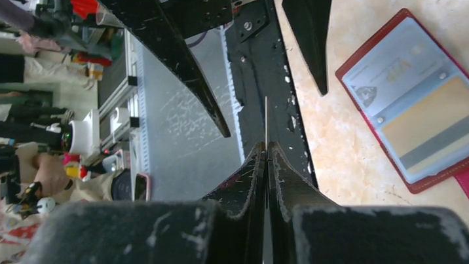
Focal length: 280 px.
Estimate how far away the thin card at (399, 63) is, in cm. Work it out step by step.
True size ≈ 9.4 cm
Opposite edges: (357, 101), (429, 37)
Size in pixels = √((429 - 357)² + (101 - 37)²) = 96 px
Depth = focal length · true size / size in pixels = 280 · 9.4 / 96 = 27.4 cm
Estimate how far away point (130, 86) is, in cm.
77.5
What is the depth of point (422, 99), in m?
0.268
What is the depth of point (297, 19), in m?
0.195
